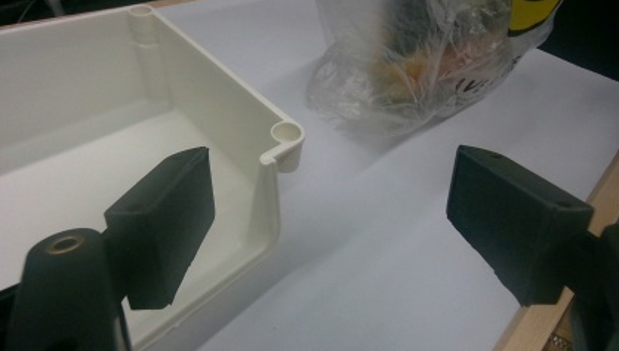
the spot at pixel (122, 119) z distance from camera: 27.7 centimetres.
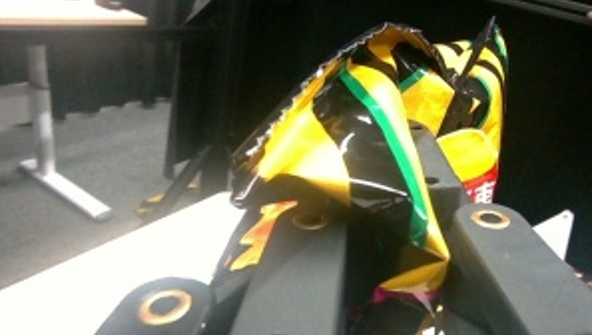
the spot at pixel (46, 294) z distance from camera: 47.1 centimetres.
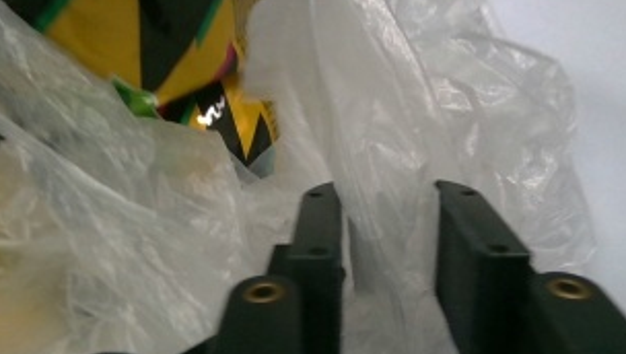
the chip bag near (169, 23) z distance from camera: 10.9 centimetres.
